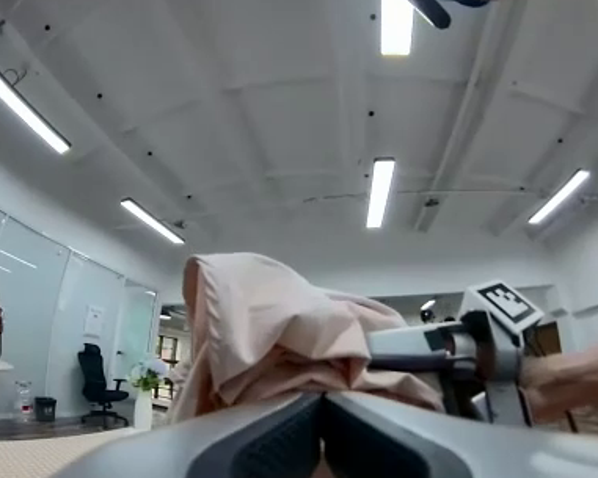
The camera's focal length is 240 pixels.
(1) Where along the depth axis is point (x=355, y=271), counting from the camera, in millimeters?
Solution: Approximately 3960mm.
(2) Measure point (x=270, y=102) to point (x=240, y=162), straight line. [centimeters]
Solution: My estimate is 100.4cm.
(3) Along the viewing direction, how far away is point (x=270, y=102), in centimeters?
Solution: About 252.7cm from the camera.
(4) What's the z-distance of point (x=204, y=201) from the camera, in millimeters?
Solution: 4025mm, roughly.
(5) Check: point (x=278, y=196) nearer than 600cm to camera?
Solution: yes
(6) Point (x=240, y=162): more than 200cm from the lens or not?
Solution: yes
